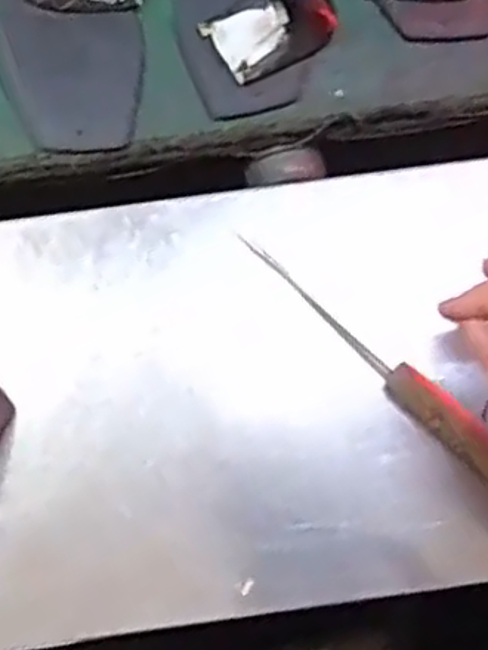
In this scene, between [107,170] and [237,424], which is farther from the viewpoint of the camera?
[237,424]

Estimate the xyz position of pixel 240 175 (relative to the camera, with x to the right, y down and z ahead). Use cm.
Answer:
(-0.2, -8.1, 51.6)

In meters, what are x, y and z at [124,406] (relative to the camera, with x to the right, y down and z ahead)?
(-0.107, 0.072, 0.871)

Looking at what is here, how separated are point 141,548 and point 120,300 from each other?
0.222 metres

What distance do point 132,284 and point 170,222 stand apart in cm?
7.1

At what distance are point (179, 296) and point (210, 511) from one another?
194 mm

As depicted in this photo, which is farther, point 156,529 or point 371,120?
point 156,529

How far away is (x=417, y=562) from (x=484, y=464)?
1.288ft

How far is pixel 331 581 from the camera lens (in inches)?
33.10

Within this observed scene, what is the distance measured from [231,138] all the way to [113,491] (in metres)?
0.458

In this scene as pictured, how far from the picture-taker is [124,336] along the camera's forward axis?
855 millimetres

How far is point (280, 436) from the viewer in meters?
0.838

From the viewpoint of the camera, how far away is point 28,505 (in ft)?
2.874

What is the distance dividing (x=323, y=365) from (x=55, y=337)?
0.795 ft

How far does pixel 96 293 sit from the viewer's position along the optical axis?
0.844 m

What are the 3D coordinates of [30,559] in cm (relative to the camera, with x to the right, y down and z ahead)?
(-18.9, 20.6, 87.4)

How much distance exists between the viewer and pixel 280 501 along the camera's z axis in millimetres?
849

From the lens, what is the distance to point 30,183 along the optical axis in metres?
0.504

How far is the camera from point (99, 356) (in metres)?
0.862

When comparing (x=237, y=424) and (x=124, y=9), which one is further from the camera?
(x=237, y=424)

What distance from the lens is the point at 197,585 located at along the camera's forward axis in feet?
2.861
